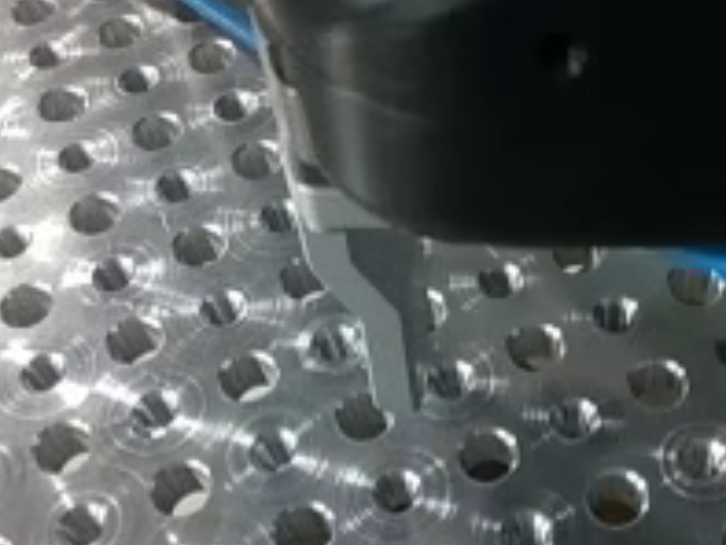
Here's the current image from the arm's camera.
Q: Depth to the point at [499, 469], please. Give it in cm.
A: Roughly 16.8 centimeters from the viewpoint.
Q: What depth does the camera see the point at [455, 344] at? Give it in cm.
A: Depth: 17.6 centimeters.
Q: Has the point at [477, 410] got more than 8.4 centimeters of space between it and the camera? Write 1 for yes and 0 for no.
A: 1
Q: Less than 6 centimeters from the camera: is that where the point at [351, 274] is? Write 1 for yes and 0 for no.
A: 0
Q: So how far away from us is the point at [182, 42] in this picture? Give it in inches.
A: Somewhere near 8.9 inches.
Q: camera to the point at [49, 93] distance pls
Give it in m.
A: Approximately 0.223 meters.
